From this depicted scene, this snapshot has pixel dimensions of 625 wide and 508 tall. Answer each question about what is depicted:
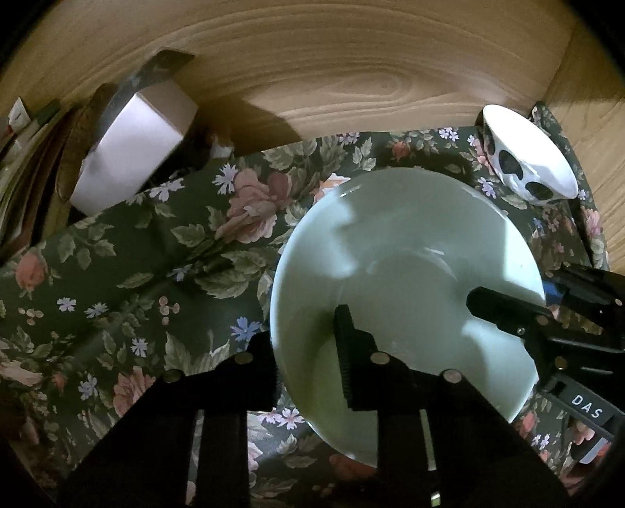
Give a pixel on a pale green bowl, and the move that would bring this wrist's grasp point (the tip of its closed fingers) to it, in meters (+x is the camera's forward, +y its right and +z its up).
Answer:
(410,266), offset (0.010, 0.061, 0.026)

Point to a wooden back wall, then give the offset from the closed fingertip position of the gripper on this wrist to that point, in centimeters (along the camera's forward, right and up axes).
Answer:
[351, 78], offset (1.7, 3.0, 16.8)

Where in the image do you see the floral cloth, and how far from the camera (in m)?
(156, 273), 0.101 m

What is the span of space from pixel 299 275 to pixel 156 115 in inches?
3.70

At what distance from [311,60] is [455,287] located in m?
0.181

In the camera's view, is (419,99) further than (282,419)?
Yes

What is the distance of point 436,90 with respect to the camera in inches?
6.58

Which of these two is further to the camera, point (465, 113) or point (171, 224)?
point (465, 113)

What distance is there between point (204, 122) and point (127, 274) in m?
0.117

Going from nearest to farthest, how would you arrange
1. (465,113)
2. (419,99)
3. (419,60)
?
1. (419,60)
2. (419,99)
3. (465,113)

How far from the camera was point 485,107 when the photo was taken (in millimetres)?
177

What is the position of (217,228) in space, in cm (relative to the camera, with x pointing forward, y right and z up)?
(11.5, -4.8, 1.2)

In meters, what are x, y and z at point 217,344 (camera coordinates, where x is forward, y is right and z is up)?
(0.122, -0.054, -0.053)

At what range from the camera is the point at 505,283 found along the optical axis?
11.1 centimetres

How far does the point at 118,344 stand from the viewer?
0.382 feet

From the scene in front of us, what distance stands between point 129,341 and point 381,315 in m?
0.165

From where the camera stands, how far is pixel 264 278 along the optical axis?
0.453ft

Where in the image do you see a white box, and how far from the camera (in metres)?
(129, 156), 0.076 metres

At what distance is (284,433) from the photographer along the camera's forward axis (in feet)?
0.338

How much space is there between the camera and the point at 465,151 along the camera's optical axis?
207 millimetres

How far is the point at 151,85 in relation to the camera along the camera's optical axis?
2.88 inches
